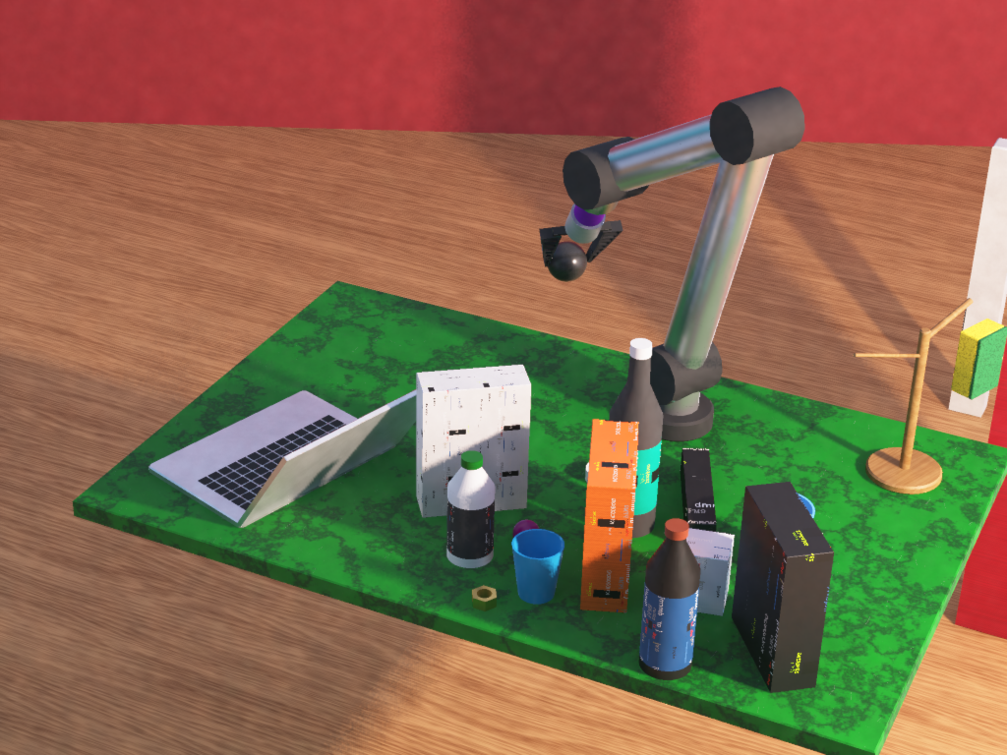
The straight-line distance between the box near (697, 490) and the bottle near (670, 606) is 1.3 feet.
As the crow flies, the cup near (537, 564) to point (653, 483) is 0.8 feet.
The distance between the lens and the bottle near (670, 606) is 8.0 feet.
